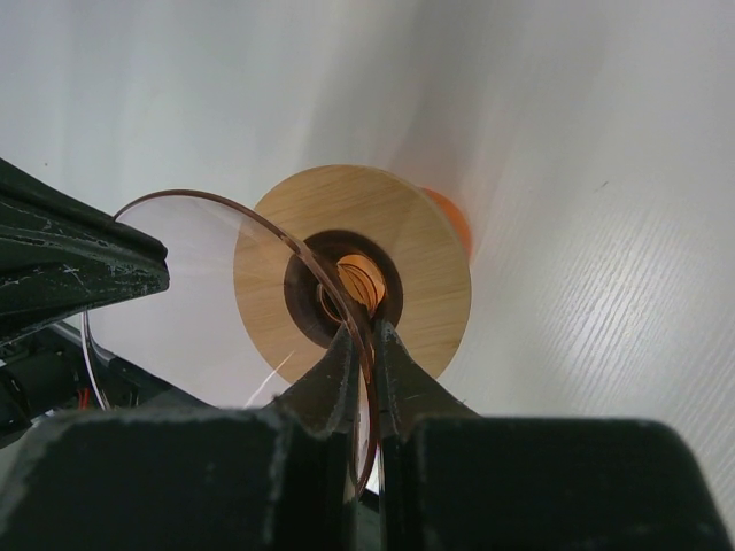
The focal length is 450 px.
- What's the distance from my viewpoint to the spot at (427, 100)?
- approx. 315 mm
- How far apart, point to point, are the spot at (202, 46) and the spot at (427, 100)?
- approx. 196 mm
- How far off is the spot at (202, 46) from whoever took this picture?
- approx. 364 mm
